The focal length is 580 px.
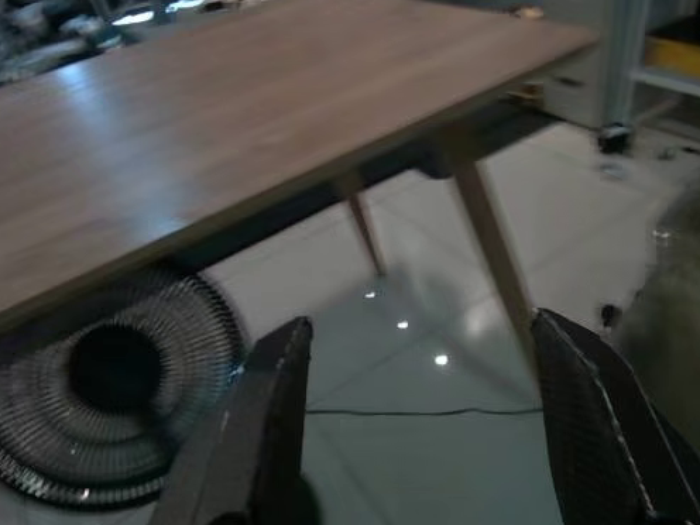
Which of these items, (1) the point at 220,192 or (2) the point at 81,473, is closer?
(1) the point at 220,192

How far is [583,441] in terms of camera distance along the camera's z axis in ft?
0.267

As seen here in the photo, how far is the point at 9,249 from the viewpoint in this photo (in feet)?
1.575

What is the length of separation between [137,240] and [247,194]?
92 millimetres

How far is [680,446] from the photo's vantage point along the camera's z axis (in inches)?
2.81

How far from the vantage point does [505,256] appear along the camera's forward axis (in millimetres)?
729

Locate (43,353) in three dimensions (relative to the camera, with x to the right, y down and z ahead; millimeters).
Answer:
(-371, 110, 710)

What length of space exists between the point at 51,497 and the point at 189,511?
727mm

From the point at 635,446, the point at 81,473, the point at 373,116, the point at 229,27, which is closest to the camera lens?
the point at 635,446

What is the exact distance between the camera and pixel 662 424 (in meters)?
0.074

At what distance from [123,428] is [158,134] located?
1.247 feet

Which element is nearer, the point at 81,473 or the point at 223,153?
the point at 223,153

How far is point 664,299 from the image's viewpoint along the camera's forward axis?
0.673m

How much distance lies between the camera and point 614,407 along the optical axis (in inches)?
2.97

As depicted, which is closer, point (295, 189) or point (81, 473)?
point (295, 189)

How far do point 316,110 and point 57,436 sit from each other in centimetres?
50.5

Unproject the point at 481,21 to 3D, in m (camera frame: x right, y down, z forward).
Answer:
(0.161, -0.294, 0.690)

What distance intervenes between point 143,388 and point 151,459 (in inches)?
3.51

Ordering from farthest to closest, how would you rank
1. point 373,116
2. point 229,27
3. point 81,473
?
point 229,27
point 81,473
point 373,116

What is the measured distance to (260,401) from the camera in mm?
81

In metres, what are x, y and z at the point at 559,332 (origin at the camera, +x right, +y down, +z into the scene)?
(0.035, 0.012, 0.094)

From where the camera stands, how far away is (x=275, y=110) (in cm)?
59.0

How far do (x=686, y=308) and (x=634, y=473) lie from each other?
678mm
